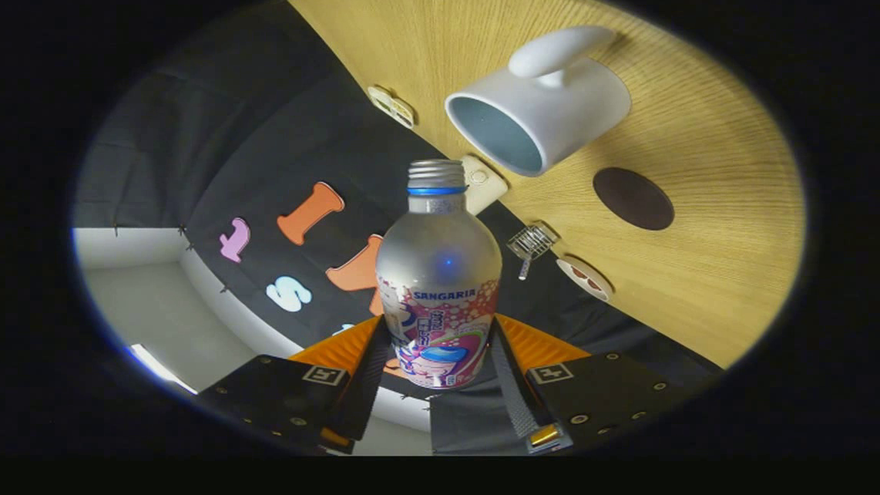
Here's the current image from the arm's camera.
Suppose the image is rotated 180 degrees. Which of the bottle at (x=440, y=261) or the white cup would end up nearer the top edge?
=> the bottle
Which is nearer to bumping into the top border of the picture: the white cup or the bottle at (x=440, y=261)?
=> the white cup
